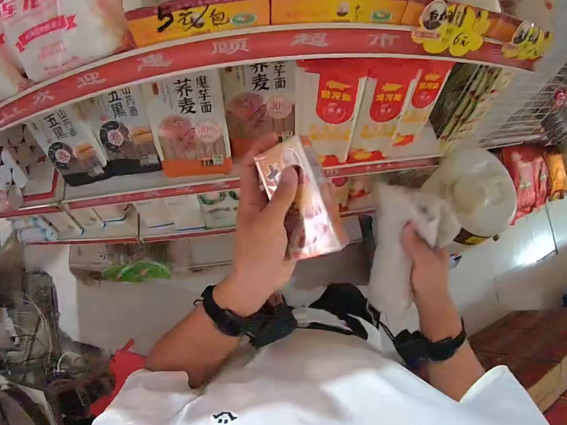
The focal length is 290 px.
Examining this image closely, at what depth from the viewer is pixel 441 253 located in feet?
1.007

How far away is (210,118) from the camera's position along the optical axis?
46.9 cm

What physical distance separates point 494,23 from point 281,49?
242 millimetres

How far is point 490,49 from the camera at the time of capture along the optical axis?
23.9 cm

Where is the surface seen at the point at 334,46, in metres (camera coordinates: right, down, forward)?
(0.049, -0.162, 0.248)

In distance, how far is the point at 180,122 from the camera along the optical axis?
470 millimetres

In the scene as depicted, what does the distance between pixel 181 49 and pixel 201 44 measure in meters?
0.020

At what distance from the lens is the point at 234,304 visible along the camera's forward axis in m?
0.300

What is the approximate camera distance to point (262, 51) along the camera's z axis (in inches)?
9.66

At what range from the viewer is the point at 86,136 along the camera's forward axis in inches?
18.16

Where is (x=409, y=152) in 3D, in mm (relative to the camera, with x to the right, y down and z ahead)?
(278, -128, 586)

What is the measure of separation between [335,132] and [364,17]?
259 mm

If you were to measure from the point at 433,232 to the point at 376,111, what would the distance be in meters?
0.237

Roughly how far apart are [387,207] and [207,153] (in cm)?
34.9

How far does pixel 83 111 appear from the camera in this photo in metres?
0.425

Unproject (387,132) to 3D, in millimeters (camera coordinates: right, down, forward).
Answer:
(190, -145, 491)

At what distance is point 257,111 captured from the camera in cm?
49.9
